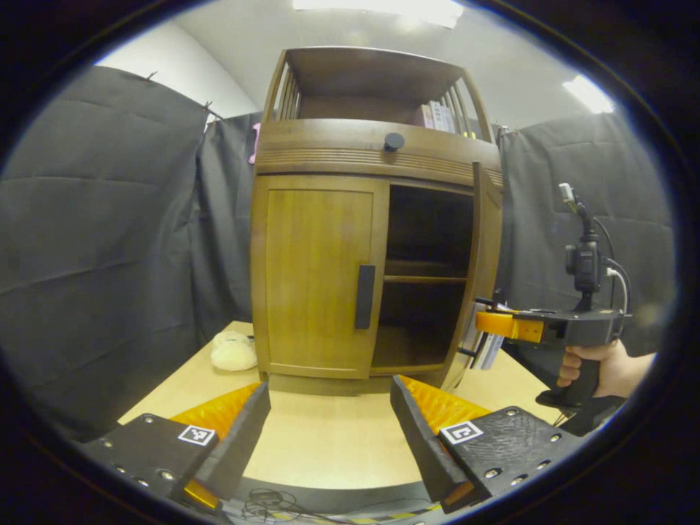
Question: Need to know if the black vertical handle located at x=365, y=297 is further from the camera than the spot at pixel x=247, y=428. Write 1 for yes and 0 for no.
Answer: 1

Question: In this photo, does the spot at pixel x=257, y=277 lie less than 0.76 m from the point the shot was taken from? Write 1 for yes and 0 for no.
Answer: 1

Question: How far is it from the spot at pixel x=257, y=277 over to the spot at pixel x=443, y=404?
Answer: 364 mm

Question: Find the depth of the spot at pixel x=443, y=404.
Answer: 99 mm

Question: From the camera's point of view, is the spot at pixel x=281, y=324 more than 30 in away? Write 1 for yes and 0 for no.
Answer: 0

